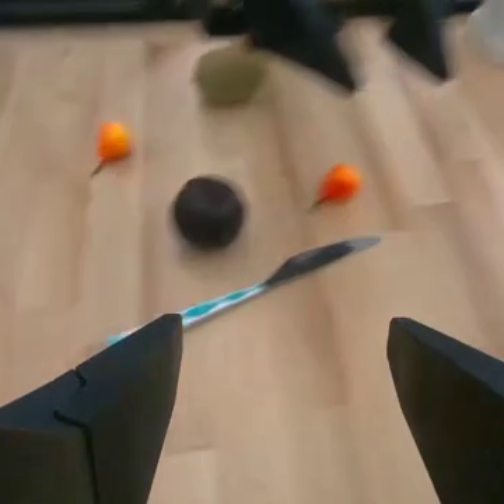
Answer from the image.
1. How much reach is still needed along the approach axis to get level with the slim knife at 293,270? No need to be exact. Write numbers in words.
two hundred thirty-four millimetres
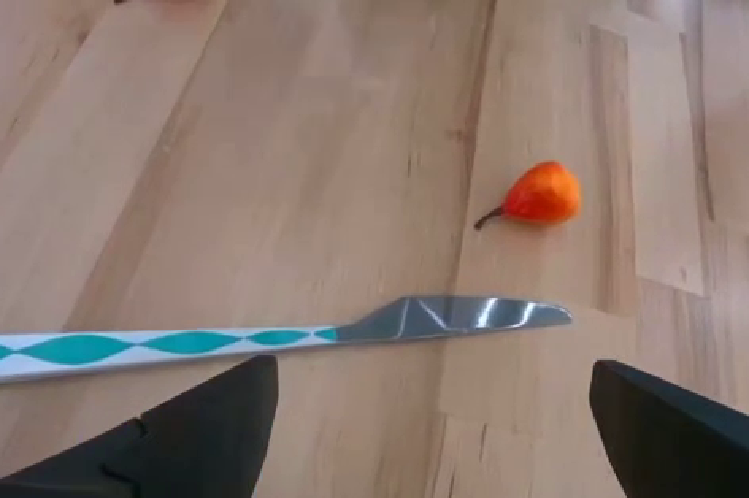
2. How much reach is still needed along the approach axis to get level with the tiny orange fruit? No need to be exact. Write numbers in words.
one hundred thirty-eight millimetres
